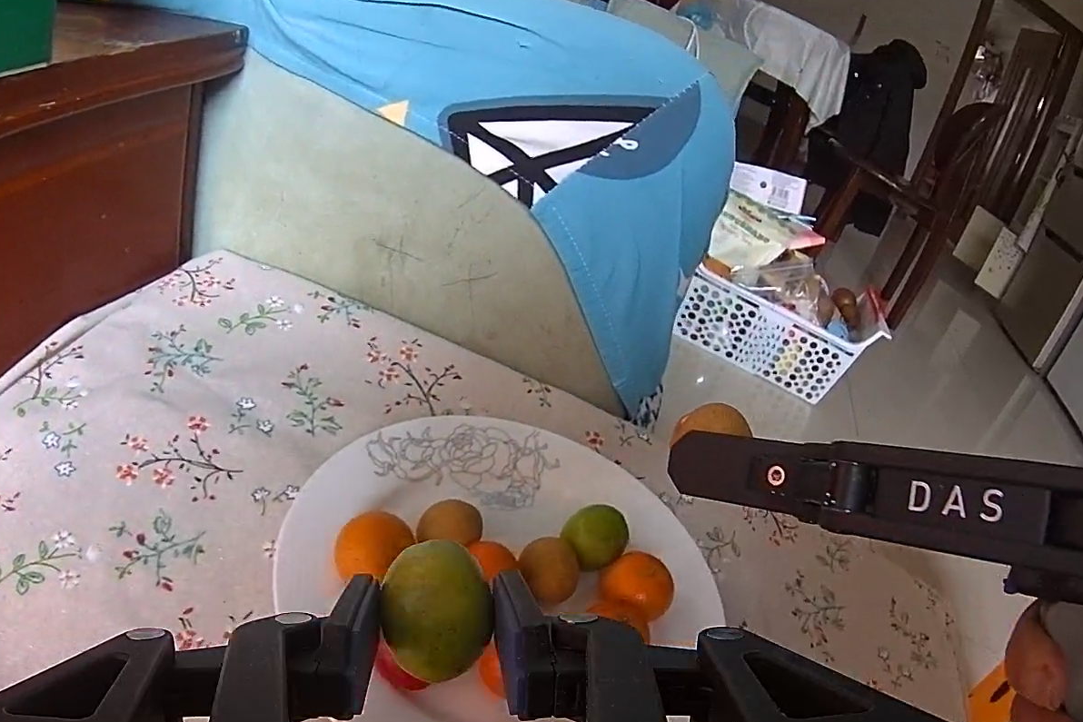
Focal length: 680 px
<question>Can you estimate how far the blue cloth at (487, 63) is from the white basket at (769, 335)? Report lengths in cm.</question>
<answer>Approx. 103.4cm</answer>
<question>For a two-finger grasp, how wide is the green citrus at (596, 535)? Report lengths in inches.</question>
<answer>Approx. 1.1in</answer>
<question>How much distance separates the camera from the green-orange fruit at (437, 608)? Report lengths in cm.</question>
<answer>Approx. 13.9cm</answer>
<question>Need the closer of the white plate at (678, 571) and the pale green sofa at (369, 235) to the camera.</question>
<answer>The white plate</answer>
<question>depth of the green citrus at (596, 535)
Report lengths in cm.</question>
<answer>Approx. 29.5cm</answer>
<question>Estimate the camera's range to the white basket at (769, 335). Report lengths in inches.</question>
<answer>Approx. 46.0in</answer>
